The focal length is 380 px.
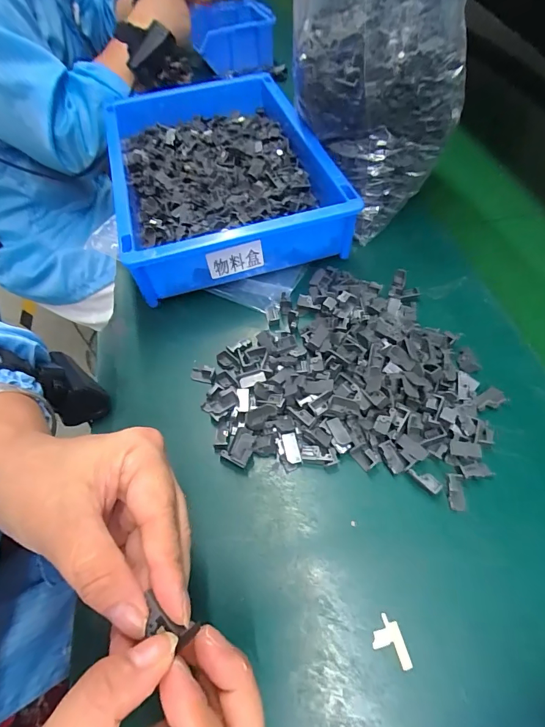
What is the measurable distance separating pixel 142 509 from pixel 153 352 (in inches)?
7.65

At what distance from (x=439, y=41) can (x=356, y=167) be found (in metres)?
0.110

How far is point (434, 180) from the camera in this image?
0.482 meters

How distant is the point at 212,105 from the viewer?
1.707ft

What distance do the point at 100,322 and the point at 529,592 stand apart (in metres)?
0.773

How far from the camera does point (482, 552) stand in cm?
23.6

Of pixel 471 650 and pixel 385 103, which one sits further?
pixel 385 103

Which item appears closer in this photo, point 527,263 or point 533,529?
point 533,529

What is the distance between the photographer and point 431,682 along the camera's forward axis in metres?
0.205

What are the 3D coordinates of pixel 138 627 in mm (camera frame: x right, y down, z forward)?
(-52, 103, 149)

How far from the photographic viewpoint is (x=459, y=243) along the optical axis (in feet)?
1.316

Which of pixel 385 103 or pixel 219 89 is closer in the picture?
pixel 385 103

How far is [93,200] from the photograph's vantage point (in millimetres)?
707

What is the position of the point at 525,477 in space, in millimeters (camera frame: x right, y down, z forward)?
(171, 77, 260)

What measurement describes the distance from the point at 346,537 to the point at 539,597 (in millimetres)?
111

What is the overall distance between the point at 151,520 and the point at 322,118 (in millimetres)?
380

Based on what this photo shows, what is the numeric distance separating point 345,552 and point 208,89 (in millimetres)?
551

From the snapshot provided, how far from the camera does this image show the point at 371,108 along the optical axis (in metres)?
0.336

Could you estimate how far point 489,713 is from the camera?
194mm

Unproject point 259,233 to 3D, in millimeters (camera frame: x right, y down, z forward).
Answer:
(-10, -109, 322)

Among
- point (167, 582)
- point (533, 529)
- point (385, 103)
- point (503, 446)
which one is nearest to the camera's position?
point (167, 582)

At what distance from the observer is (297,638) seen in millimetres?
220

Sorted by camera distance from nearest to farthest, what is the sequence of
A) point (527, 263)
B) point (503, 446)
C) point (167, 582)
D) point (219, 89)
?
1. point (167, 582)
2. point (503, 446)
3. point (527, 263)
4. point (219, 89)
